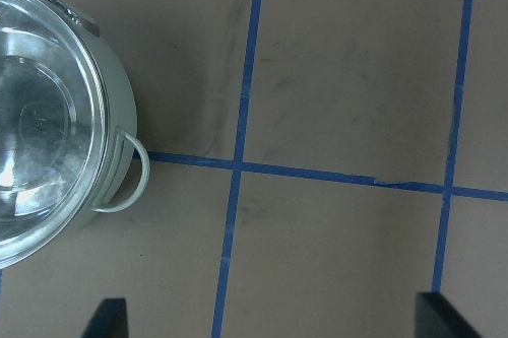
Alignment to the lid at (27,142), two components please: lateral and vertical.
left 209 mm, up 21 mm
Question for the scene: gripper goes 400 mm ahead in its facing direction — is the lid at (27,142) still beyond it? Yes or no?
no
